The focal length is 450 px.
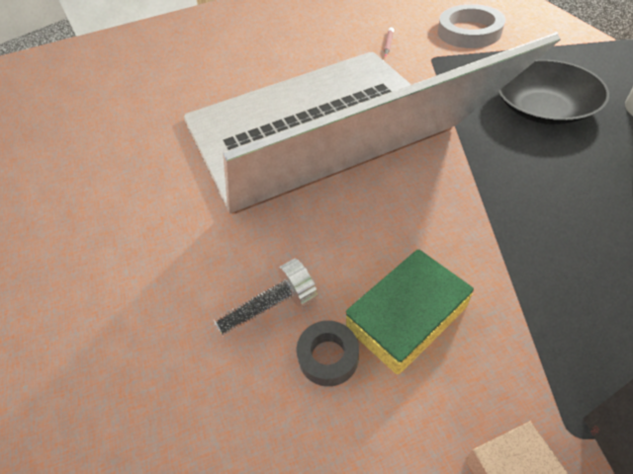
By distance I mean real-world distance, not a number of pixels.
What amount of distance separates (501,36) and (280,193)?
0.513 m

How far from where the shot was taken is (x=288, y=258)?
1.685 feet

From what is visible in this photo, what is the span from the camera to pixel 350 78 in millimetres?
711

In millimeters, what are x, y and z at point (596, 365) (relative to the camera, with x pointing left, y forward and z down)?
(-254, 414, 117)

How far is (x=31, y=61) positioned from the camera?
84.8 centimetres

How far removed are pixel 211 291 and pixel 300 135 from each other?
215mm

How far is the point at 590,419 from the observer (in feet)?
1.232

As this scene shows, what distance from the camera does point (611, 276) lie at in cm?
47.0

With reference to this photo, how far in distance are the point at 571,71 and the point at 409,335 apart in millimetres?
499

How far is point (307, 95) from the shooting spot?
0.691 metres

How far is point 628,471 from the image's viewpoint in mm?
342

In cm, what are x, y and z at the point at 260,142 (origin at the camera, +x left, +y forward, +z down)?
(4.5, 36.0, -7.6)

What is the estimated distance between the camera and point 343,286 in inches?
19.07

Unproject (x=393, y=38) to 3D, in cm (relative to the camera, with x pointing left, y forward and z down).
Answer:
(-13.6, 80.3, -35.5)

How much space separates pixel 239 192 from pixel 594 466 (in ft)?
1.295

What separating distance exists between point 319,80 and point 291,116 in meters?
0.099

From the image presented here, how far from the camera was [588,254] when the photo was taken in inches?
19.28

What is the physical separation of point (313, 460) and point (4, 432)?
28.9cm
